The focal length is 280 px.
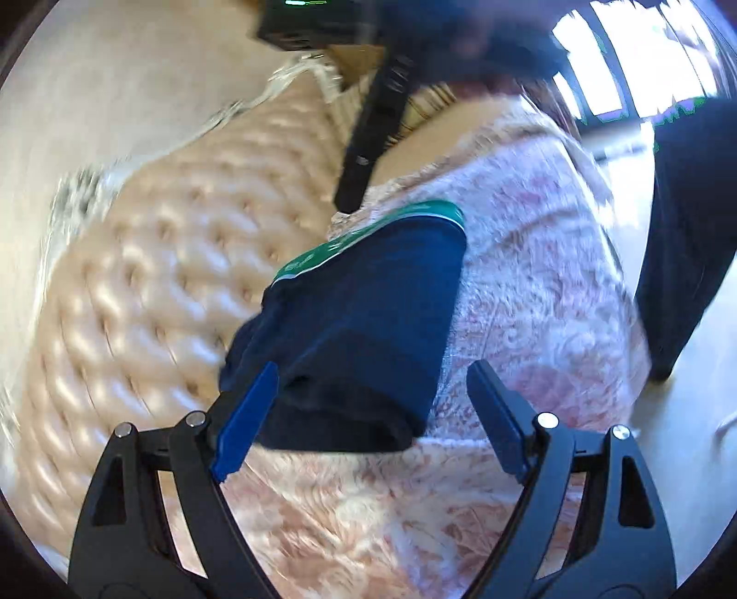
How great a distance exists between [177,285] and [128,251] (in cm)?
19.1

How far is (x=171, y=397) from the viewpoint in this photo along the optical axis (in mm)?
423

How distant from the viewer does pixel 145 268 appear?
0.515 metres

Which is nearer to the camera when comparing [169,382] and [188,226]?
[169,382]

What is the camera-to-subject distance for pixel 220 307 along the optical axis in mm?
595

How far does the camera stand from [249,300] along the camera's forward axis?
0.658 metres

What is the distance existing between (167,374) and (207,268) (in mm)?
287

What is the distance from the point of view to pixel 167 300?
51.4 cm

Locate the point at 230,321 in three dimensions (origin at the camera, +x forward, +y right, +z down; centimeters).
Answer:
(59.4, -31.9, 5.4)

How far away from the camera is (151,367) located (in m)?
0.423

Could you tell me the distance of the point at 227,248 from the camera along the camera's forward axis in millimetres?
686

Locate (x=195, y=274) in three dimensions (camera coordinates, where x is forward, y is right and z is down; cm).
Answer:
(59.0, -41.9, -5.8)

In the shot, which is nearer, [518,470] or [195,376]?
[518,470]

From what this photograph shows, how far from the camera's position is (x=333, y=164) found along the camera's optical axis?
1002mm

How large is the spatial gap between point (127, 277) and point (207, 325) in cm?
24.7

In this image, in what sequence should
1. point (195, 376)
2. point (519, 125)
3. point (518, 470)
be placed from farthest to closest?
point (195, 376), point (519, 125), point (518, 470)

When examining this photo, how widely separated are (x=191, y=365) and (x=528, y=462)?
0.594 m

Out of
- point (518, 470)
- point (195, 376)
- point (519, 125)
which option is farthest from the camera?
point (195, 376)

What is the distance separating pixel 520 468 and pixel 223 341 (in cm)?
61.8

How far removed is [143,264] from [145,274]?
0.034m

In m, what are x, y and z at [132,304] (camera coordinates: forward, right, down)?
(0.458, -0.515, 0.014)

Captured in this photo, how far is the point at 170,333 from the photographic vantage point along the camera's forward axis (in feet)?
1.594
